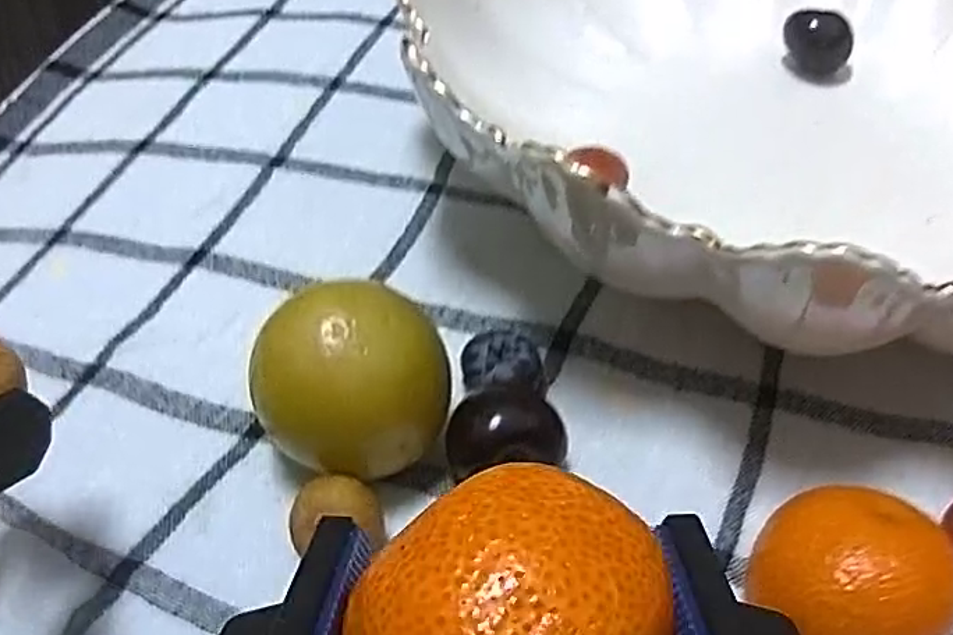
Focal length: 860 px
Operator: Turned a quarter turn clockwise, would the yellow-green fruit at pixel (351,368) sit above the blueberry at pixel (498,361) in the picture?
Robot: yes
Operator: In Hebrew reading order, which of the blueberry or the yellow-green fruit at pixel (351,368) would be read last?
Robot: the yellow-green fruit
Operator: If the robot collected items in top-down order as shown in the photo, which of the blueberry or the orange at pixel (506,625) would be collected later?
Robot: the orange
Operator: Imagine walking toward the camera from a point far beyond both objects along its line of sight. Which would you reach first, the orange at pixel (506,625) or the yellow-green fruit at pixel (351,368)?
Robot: the yellow-green fruit
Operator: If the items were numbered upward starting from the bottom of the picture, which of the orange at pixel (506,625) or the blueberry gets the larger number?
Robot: the blueberry
